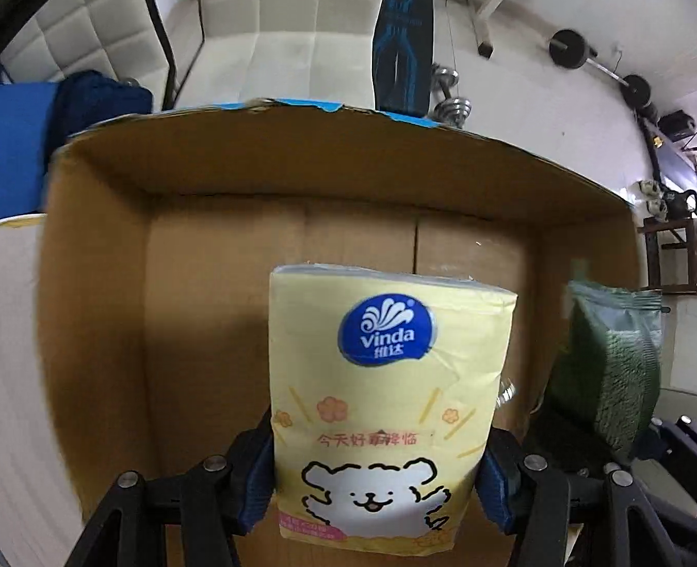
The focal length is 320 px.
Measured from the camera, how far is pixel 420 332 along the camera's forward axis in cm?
7.2

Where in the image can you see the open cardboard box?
(97,286)

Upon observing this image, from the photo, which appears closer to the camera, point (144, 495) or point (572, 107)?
point (144, 495)

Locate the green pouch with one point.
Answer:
[610,363]

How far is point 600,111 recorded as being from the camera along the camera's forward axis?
5.183ft

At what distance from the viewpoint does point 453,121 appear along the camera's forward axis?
1.253m

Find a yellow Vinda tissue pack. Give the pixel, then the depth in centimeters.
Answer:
(386, 399), 7.3 centimeters

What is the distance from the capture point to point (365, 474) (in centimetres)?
7.3

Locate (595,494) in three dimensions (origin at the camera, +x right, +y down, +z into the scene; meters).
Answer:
(0.065, 0.054, 0.050)

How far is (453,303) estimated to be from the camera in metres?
0.071

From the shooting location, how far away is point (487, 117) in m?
1.349

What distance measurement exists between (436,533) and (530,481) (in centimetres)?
3.8

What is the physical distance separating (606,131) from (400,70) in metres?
1.764

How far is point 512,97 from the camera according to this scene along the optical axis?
140.5 centimetres

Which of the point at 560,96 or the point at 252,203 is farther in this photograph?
the point at 560,96

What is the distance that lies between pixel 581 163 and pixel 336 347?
2.141 m

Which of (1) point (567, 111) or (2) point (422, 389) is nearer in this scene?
(2) point (422, 389)

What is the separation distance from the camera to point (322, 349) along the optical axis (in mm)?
74

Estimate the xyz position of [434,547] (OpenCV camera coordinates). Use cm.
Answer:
(2.7, 8.6, 7.4)
